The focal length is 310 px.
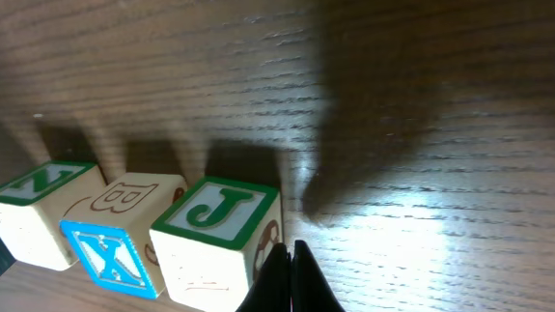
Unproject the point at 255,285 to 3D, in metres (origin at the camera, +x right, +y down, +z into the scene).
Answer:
(-0.005, 0.028, 0.068)

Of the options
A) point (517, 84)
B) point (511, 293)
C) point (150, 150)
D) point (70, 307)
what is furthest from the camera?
point (70, 307)

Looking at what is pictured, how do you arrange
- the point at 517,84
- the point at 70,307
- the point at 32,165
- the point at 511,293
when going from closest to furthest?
the point at 517,84
the point at 511,293
the point at 32,165
the point at 70,307

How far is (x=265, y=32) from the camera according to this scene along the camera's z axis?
3.16 inches

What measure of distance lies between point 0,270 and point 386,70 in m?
0.17

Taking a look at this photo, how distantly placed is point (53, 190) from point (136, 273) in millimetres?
46

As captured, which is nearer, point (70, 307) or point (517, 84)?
point (517, 84)

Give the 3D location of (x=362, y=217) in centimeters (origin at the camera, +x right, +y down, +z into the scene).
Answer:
(2.6, 1.9, 9.7)

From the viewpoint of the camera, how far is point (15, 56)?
117mm

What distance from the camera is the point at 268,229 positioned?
95mm

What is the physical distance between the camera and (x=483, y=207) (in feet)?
0.27

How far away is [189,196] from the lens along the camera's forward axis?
0.333 ft

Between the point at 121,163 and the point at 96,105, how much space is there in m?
0.02

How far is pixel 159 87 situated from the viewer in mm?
100

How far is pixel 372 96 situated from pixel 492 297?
0.07m

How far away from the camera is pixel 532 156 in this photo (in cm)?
7.2

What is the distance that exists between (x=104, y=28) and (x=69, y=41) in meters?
0.02

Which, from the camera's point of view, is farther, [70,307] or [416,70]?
[70,307]

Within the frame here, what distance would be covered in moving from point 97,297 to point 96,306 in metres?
0.01

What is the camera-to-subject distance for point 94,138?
12.3cm

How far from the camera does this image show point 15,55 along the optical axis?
0.12 meters

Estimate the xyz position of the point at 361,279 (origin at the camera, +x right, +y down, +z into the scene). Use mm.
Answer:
(30, 44, 110)
